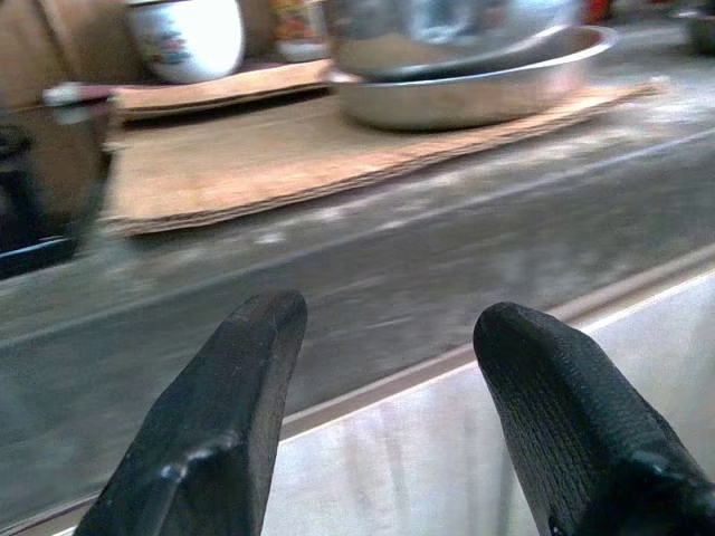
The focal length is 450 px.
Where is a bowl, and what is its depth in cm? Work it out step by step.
Location: (517, 92)
Opposite edges: (342, 107), (587, 66)
Size in the image = √((587 - 342)² + (107 - 66)²) = 248 px
Real size ≈ 12.8 cm
Depth = focal length × real size / size in the image = 450 × 12.8 / 248 = 23.2 cm
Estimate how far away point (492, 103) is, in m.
0.215
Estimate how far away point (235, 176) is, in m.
0.208
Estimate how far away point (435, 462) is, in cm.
25.8
